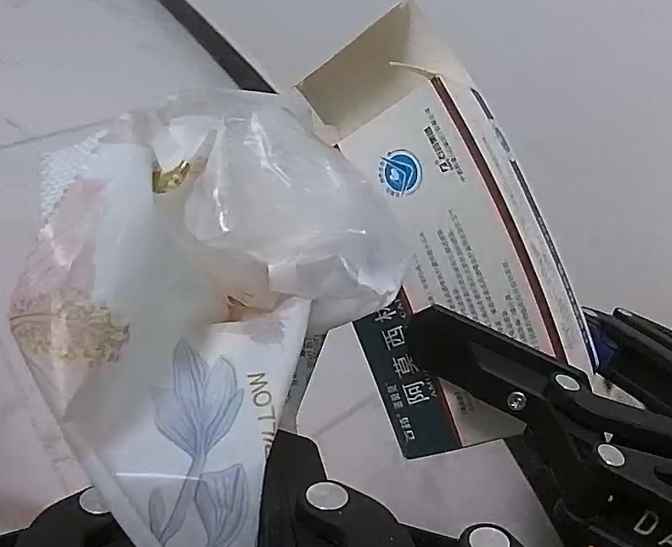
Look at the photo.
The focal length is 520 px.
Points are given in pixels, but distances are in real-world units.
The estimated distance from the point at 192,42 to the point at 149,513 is 1487 mm.
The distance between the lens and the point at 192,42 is 1337 mm.
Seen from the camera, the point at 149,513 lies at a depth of 67 mm.
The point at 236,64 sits 1271 mm from the camera.
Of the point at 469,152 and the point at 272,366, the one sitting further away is the point at 469,152.
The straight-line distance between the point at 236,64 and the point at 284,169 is 1307 mm.
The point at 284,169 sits 97 mm from the camera.
